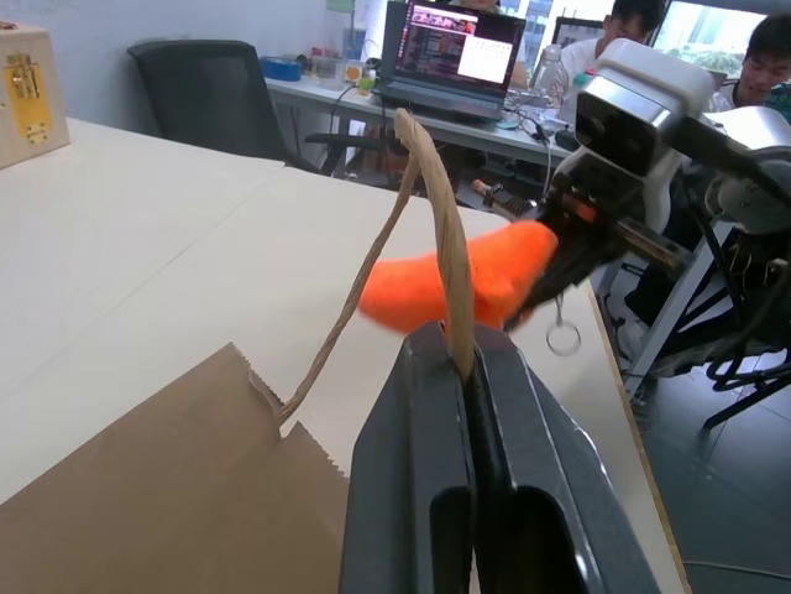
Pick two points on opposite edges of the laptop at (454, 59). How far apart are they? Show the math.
Real size ≈ 29.7 cm
Edge pixels: (385, 47), (511, 70)
Size in pixels = √((511 − 385)² + (70 − 47)²) = 128 px
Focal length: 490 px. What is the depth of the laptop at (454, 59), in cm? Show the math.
Depth = focal length × real size ÷ size in pixels = 490 × 29.7 ÷ 128 = 113.7 cm
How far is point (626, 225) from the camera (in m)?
0.24
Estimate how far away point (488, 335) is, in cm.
7.9
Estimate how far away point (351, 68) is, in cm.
120.2
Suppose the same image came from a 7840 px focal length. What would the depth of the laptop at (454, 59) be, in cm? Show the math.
Depth = focal length × real size ÷ size in pixels = 7840 × 29.7 ÷ 128 = 1819.1 cm
